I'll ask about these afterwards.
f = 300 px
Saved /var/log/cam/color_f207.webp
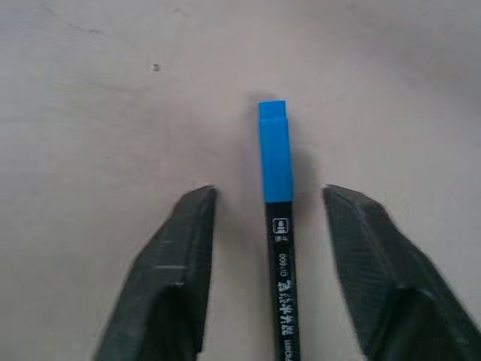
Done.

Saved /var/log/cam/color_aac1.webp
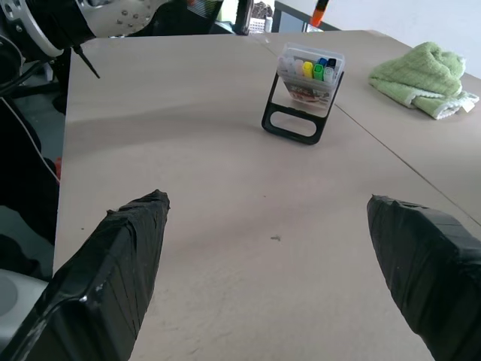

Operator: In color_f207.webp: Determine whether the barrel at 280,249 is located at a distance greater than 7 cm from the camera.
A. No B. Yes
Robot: B.
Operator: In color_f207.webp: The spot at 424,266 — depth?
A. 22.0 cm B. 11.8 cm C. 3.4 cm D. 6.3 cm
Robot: D.
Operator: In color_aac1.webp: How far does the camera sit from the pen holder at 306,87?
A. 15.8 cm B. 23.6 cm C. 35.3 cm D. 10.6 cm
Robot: C.
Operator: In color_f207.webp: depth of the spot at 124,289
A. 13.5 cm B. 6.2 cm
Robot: B.
